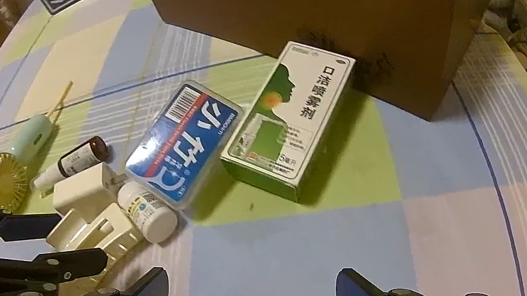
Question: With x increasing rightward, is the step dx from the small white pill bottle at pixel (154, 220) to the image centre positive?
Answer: Yes

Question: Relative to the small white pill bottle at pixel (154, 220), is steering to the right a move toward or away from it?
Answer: Away from

